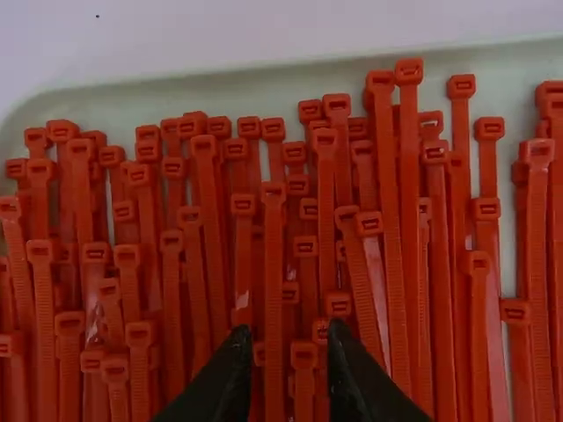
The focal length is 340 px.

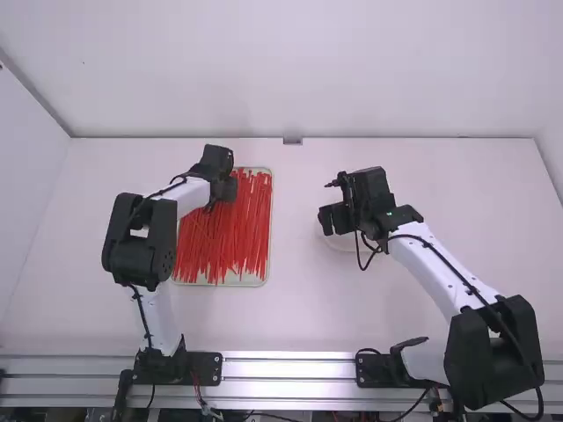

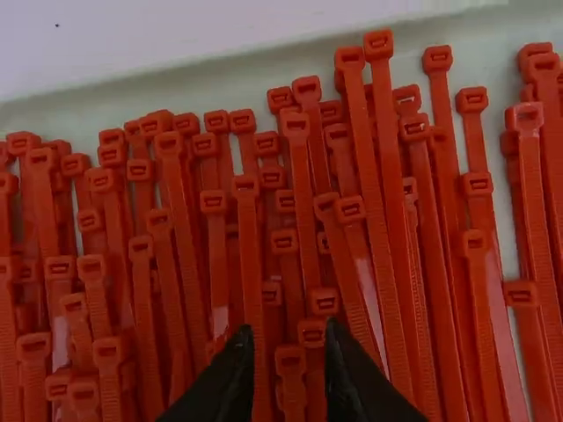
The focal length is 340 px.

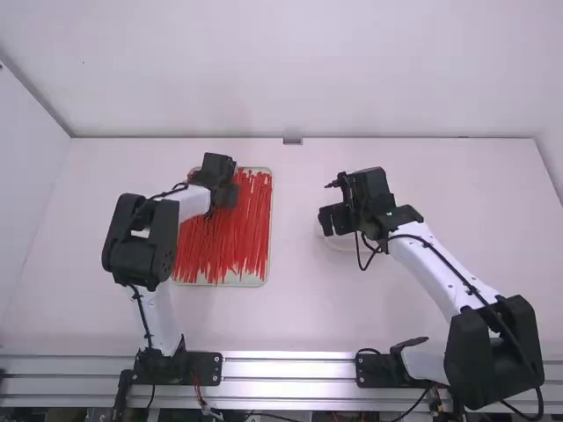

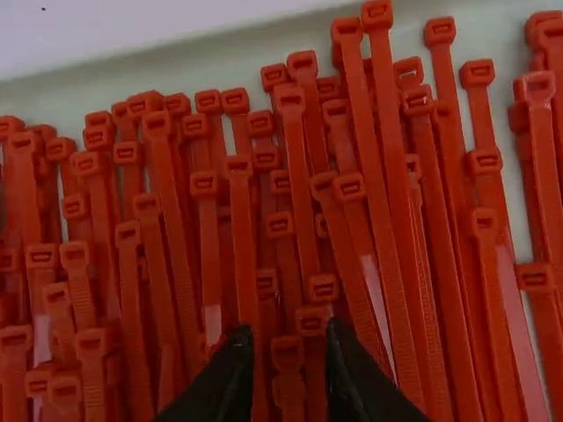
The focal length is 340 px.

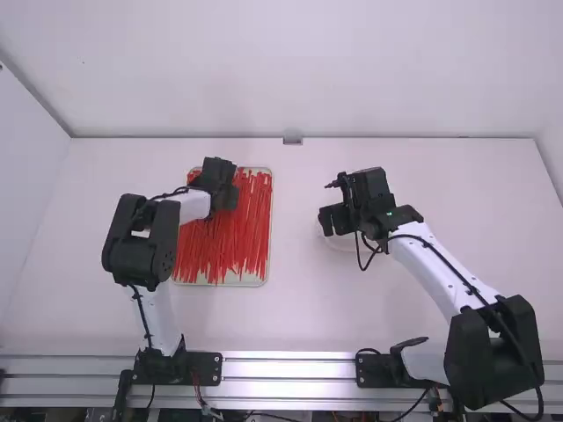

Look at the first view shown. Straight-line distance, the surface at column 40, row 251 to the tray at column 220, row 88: 0.092 m.
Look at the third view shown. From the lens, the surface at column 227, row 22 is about 0.139 m away.
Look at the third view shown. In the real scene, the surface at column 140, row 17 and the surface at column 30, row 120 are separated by 0.062 m, point to point.
